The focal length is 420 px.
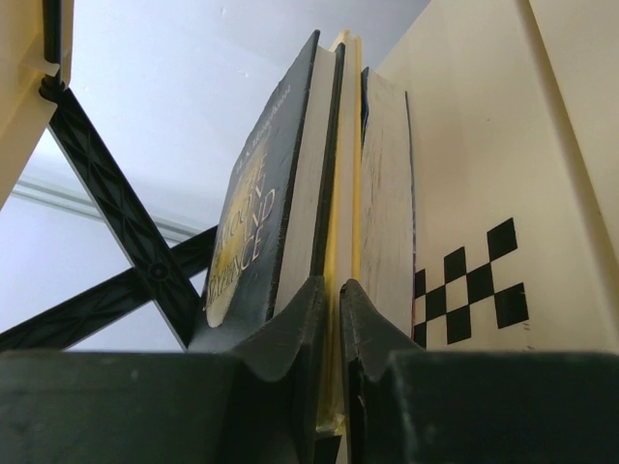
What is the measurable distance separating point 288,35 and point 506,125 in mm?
324

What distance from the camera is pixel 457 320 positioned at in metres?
0.148

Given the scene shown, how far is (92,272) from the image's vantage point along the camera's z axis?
698 millimetres

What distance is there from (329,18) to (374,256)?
12.17 inches

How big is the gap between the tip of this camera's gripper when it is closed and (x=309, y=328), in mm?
52

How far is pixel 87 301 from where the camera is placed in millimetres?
276

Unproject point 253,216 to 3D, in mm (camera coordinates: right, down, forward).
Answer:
(-27, -8, 208)

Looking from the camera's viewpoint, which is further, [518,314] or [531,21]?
[531,21]

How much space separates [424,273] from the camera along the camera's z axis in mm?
176

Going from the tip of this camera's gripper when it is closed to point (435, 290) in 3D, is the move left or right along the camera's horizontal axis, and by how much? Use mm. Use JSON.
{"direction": "right", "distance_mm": 43}

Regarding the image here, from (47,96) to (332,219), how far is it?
238 millimetres

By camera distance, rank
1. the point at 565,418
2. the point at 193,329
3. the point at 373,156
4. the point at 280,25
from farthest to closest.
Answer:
the point at 280,25 → the point at 193,329 → the point at 373,156 → the point at 565,418

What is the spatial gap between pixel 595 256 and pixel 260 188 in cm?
14.8

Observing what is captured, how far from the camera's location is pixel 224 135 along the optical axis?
561 mm

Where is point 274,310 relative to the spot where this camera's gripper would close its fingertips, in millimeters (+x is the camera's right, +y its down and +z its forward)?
(-20, 8, 0)

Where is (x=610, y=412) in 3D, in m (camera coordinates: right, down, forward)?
(0.023, 0.014, 0.029)

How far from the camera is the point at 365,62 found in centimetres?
42.7

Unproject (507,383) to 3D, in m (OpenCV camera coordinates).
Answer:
(0.016, 0.012, 0.031)

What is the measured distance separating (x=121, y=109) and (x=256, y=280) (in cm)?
46.5

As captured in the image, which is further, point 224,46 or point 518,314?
point 224,46

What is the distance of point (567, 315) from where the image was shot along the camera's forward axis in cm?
10.9

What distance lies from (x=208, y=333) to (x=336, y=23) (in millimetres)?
321

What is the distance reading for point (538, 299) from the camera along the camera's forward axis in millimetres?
119

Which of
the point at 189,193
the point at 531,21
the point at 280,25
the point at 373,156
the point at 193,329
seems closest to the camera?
the point at 531,21

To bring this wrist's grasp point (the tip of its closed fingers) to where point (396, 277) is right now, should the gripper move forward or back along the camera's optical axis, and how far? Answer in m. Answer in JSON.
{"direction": "forward", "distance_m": 0.027}

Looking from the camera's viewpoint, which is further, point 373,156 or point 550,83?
point 373,156

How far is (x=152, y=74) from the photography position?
1.606 ft
